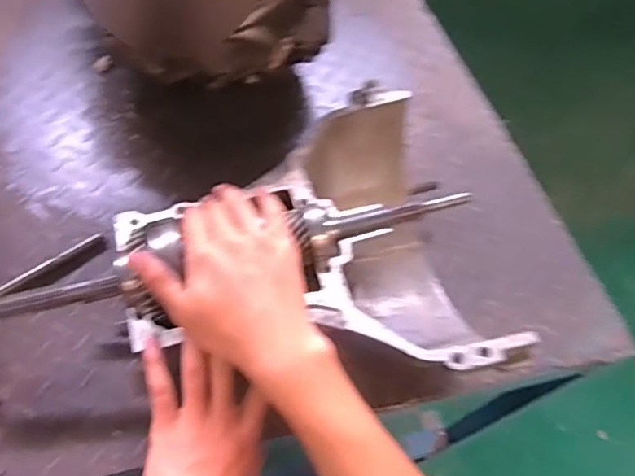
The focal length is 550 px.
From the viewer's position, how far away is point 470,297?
0.60 metres

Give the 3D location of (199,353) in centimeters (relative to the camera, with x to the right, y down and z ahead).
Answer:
(-9.0, 8.7, 40.1)

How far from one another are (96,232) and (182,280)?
231 millimetres

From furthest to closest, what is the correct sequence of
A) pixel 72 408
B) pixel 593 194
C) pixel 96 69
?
pixel 593 194 > pixel 96 69 > pixel 72 408

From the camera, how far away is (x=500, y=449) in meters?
1.21

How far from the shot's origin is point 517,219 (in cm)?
65.1

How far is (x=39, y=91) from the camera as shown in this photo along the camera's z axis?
67.4 centimetres

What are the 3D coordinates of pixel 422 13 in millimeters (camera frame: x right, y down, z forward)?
(137, -309, 842)

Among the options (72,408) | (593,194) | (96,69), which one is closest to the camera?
(72,408)

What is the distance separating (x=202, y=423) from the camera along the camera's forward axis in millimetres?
392

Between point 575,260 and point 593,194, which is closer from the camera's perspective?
point 575,260

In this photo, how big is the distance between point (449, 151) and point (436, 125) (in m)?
0.04

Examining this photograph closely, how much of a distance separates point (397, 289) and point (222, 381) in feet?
0.80

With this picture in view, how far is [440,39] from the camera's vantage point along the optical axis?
0.81m

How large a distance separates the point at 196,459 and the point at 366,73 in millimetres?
561

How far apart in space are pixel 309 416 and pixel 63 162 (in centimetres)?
44.3

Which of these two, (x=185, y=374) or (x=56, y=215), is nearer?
(x=185, y=374)

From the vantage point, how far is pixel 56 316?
0.52 m

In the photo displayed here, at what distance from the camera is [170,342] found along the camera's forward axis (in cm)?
41.6

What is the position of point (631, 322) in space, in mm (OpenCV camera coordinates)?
(778, 225, 1523)

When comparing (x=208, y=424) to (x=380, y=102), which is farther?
(x=380, y=102)

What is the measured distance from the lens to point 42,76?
68.1 centimetres

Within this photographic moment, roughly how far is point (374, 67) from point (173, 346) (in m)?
0.50
